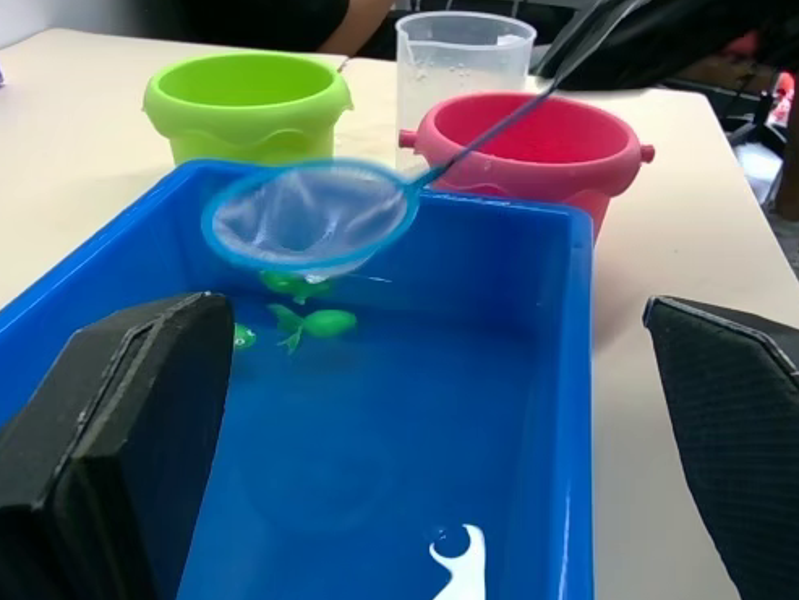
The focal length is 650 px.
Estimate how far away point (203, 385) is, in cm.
8.3
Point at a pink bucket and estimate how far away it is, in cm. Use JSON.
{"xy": [574, 166], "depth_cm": 30.3}
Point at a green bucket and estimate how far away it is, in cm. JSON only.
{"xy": [271, 85], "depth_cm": 43.9}
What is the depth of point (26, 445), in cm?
5.8
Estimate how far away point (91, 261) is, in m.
0.248
